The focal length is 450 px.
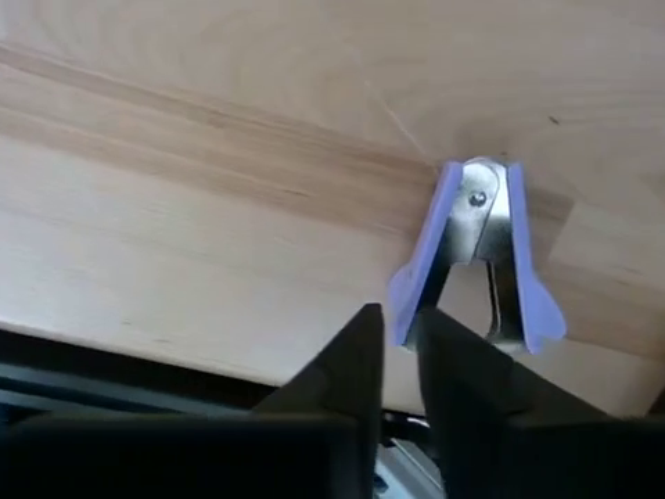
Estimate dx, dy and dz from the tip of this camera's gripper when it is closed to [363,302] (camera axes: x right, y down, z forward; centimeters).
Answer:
(-0.7, -0.1, 3.6)

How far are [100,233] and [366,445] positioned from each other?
0.368 feet

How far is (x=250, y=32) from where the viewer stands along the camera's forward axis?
0.11m

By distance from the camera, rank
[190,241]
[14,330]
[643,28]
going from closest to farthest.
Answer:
[643,28], [190,241], [14,330]

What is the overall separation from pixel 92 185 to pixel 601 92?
14.1 centimetres

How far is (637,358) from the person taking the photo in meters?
0.15

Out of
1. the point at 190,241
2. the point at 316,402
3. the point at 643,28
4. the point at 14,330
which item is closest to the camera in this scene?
the point at 316,402

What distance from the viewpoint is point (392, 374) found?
0.16 metres

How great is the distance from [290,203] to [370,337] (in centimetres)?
5.9

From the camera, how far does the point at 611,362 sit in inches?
5.92

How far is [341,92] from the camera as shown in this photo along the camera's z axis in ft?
0.38

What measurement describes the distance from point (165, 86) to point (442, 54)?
71 mm

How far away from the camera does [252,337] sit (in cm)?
15.3

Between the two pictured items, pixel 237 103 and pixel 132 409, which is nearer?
pixel 237 103

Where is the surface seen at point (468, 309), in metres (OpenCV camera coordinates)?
(0.044, 0.019, 0.143)

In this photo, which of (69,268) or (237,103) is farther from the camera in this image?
(69,268)

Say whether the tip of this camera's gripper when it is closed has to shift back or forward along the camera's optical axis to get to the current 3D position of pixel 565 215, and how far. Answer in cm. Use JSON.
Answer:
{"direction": "forward", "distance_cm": 1.9}

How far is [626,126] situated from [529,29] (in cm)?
3.8

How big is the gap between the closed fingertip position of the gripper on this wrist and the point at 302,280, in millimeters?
44

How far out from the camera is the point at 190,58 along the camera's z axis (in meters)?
0.12

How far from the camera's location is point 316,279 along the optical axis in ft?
0.46

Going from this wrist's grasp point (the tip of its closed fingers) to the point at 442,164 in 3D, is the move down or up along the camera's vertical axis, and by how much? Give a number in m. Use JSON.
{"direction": "up", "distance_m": 0.042}

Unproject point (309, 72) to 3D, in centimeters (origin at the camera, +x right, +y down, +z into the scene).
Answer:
(-0.6, -4.5, 11.4)

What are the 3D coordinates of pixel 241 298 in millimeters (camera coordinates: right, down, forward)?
(-29, 16, 146)

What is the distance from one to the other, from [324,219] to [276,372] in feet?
0.20

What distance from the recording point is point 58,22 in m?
0.11

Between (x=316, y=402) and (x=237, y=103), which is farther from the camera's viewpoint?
(x=237, y=103)
